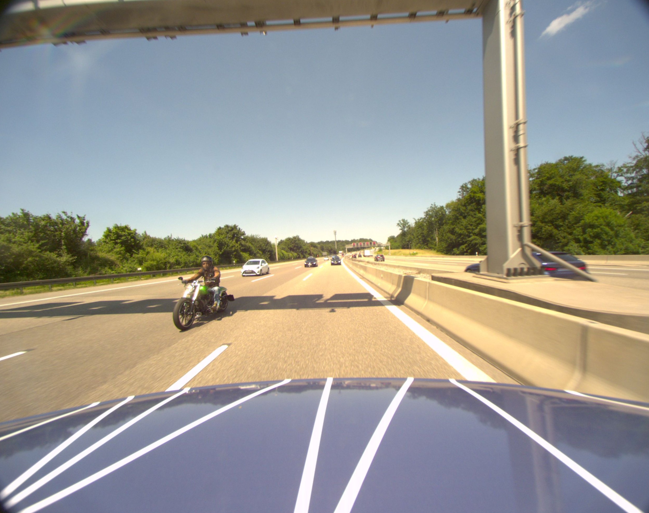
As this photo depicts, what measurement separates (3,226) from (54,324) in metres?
21.6

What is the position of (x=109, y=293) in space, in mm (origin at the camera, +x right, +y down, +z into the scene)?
(-11592, 2030, 13161)

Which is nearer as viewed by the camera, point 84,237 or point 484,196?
point 84,237

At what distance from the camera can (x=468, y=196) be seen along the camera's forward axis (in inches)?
2962

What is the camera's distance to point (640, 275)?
5181 millimetres

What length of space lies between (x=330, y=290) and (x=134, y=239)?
30.8 m

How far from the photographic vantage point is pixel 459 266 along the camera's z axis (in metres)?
24.3

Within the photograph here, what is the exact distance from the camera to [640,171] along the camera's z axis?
50070 millimetres

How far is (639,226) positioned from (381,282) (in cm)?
6417

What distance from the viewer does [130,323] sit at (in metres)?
6.57

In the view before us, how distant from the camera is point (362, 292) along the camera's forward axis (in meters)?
10.6

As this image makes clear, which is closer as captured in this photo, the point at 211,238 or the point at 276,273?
the point at 276,273

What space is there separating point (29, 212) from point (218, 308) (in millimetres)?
25339

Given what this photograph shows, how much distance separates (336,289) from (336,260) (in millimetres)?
31989

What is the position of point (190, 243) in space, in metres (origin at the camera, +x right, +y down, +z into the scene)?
(-22.75, -2.25, 41.19)

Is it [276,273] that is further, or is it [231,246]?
[231,246]

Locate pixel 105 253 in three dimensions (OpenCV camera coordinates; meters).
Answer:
(-24.38, -0.37, 27.31)

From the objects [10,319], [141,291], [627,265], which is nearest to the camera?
[627,265]

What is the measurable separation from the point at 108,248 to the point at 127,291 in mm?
18802

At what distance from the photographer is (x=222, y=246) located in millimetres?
49296

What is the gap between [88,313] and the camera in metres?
8.12

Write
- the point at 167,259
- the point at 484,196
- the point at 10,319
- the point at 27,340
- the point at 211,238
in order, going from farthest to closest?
the point at 484,196 → the point at 211,238 → the point at 167,259 → the point at 10,319 → the point at 27,340

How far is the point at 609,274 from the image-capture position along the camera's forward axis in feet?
18.7
